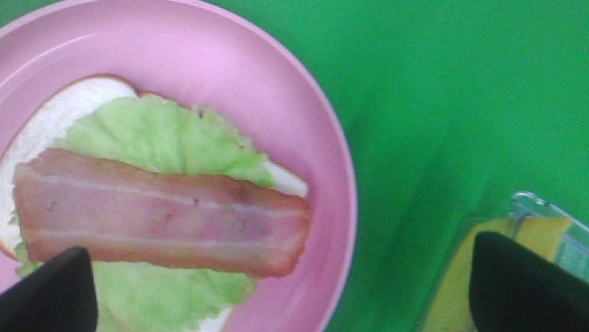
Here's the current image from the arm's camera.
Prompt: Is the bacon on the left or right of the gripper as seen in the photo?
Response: left

